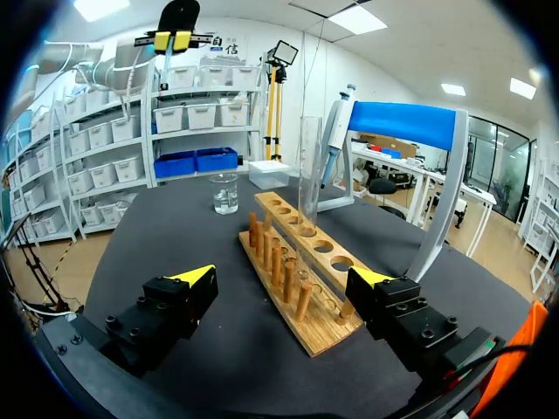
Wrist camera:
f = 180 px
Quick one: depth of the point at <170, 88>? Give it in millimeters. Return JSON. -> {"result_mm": 1217}
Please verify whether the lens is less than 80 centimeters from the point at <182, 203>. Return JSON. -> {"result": true}
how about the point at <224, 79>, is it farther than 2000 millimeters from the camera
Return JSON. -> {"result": false}
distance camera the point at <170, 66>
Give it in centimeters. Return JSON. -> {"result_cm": 143.3}
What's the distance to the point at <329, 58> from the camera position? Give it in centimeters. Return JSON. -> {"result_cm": 229.3}
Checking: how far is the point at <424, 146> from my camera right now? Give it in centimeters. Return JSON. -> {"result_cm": 416.0}
